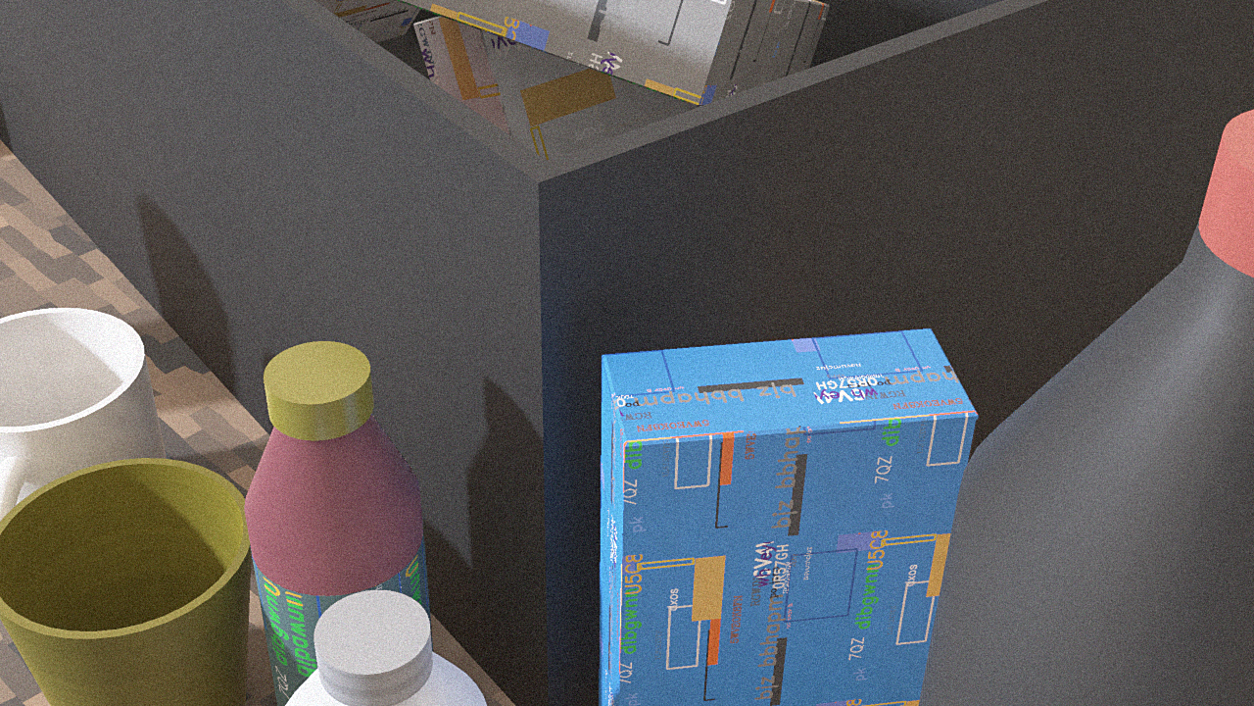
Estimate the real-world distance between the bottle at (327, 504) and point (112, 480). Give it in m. 0.116 m
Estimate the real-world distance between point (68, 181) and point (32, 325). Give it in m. 0.213 m
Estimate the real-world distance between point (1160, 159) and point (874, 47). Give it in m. 0.184 m
